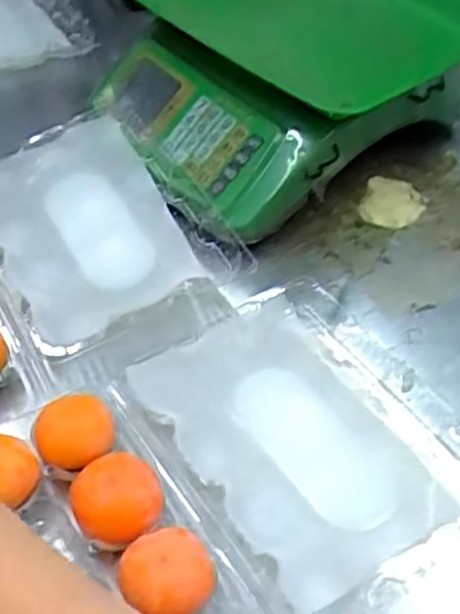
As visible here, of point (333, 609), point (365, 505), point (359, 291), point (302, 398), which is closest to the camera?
point (333, 609)

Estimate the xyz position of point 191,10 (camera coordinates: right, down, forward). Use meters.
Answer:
(-0.040, -0.303, 0.731)

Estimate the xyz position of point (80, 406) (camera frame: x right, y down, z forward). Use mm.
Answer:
(-94, 63, 443)

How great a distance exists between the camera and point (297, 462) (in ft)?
1.49

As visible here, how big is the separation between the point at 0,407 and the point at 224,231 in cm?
21.4

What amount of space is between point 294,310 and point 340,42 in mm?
220

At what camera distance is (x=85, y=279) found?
1.798 feet

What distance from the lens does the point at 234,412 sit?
0.47m

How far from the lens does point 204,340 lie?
504 millimetres

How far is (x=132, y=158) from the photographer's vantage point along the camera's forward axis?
0.62 m

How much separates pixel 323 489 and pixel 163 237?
0.771 feet

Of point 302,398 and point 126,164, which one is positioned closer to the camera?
point 302,398

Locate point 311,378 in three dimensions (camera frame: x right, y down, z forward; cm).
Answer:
(5.7, 5.0, 49.8)

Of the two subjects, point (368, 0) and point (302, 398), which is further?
point (368, 0)

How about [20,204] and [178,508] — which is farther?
[20,204]

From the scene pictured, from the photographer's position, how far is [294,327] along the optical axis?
0.53m

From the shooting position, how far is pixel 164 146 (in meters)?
0.61

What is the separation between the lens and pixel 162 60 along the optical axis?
0.65 metres

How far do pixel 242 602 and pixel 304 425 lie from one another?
4.91 inches

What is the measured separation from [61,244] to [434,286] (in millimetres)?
299

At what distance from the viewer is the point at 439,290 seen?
22.28 inches

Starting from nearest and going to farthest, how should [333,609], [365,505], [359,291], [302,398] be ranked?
[333,609] < [365,505] < [302,398] < [359,291]

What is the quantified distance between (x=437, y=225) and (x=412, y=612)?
338 mm
